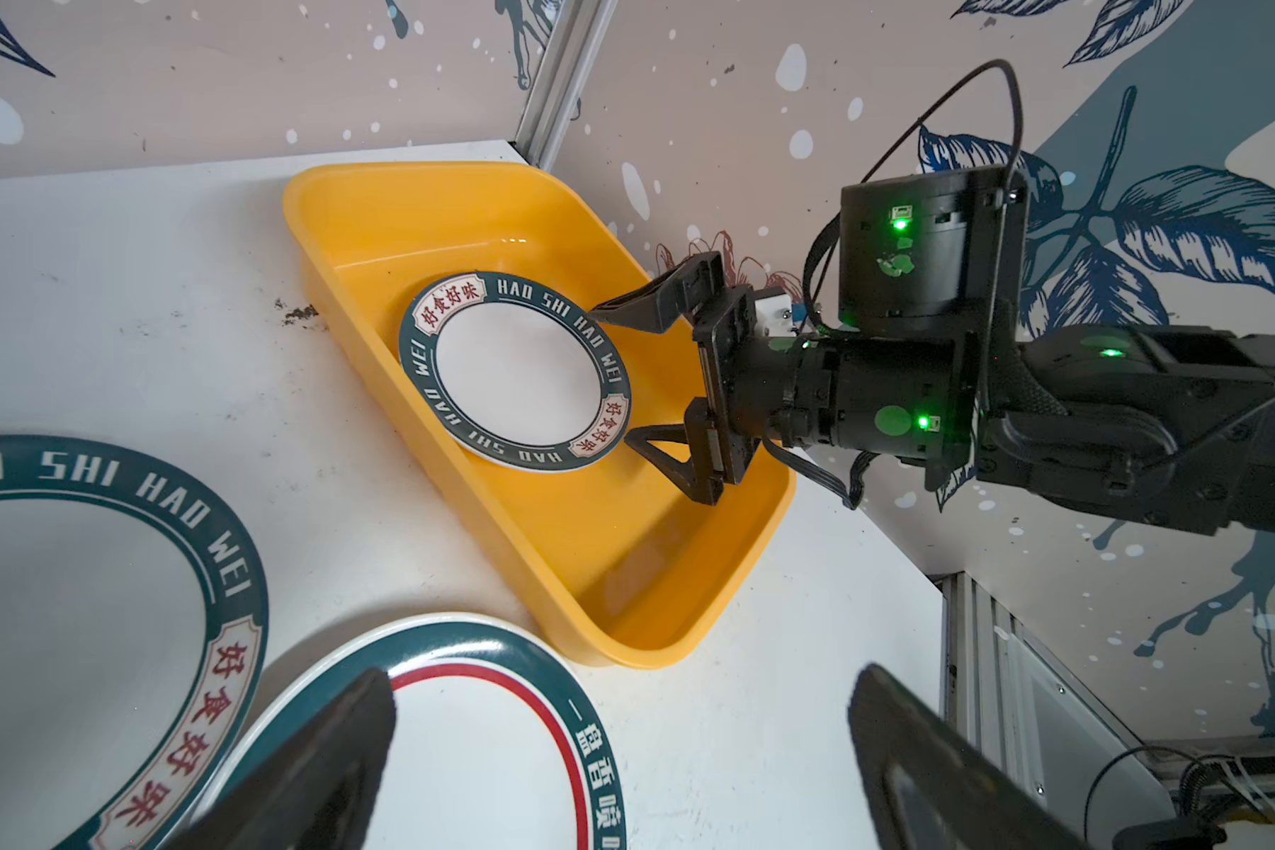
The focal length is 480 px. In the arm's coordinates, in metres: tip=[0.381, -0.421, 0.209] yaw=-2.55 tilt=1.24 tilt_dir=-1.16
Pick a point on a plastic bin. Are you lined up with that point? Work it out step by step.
Plastic bin: pixel (604, 560)
Going straight down, the gripper lands at: (421, 796)
Offset right in the image ≈ 0.092 m
Offset up in the image ≈ 0.128 m
Image right, in the arm's axes = (cos(yaw), sin(yaw)) = (cos(-2.55), sin(-2.55)) = (-0.830, -0.558)
Image up, in the arm's axes = (-sin(yaw), cos(yaw)) = (0.558, -0.830)
Move = offset right × image right + offset up × image up = 0.092 × (-0.830, -0.558) + 0.128 × (0.558, -0.830) = (-0.005, -0.158) m
Goal = tip + move = (0.381, -0.421) + (-0.005, -0.158) = (0.376, -0.579) m
Distance to move = √((-0.005)² + (-0.158)²) = 0.158 m
Lined up (within 0.02 m)? 0.158 ≥ 0.02, so no
